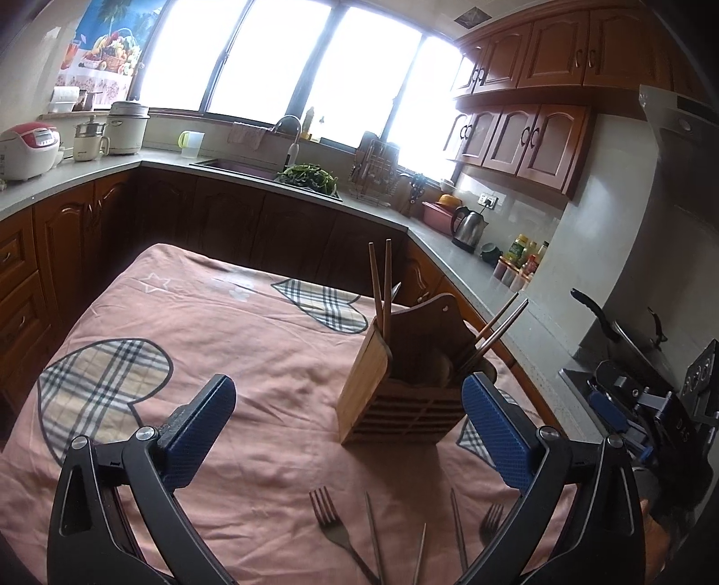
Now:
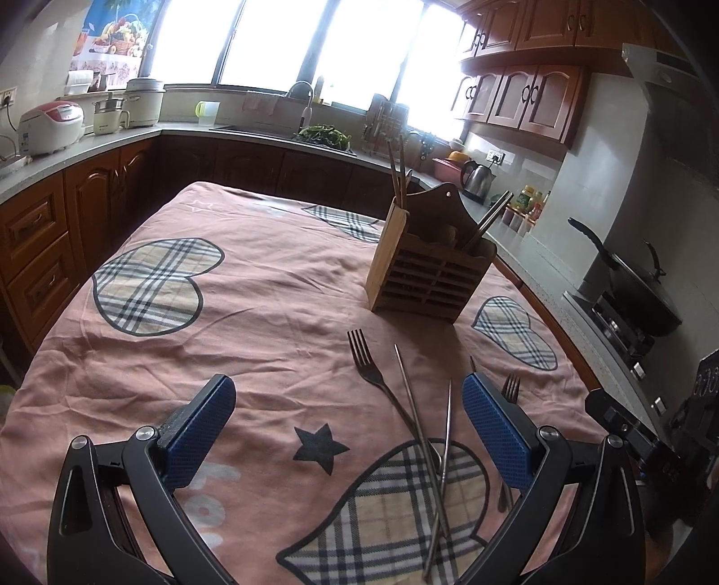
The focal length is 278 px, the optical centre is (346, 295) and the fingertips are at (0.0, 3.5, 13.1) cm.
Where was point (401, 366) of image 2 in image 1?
[370, 519]
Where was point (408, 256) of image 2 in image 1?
[387, 400]
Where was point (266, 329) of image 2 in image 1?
[217, 484]
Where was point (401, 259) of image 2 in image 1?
[379, 404]
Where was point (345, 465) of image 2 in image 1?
out of view
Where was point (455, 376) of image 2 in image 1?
[431, 519]
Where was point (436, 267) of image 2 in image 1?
[420, 405]
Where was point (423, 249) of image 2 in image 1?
[406, 392]
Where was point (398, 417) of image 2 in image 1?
[362, 577]
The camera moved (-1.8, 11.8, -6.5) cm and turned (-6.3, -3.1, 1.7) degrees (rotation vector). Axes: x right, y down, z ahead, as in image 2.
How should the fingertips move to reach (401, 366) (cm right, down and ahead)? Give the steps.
Match in image 1: (370, 519)
Lens distortion: too large to triangulate
Estimated depth ≈ 29.3 cm
Right of the camera ≈ 6.1 cm
Down from the camera ≈ 7.8 cm
Offset = (right, down, depth) − fingertips = (6.1, 7.8, 29.3) − (0.0, 3.5, 13.1) = (6.1, 4.3, 16.2) cm
Between the fingers? no
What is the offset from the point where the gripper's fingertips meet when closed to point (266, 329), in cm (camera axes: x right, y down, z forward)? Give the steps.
Match in image 1: (217, 484)
Lens distortion: too large to triangulate
Estimated depth ≈ 27.9 cm
Right of the camera ≈ -8.2 cm
Down from the camera ≈ 3.5 cm
Offset = (right, down, depth) − fingertips = (-8.2, 3.5, 27.9) − (0.0, 3.5, 13.1) = (-8.2, 0.0, 14.8) cm
Between the fingers? no
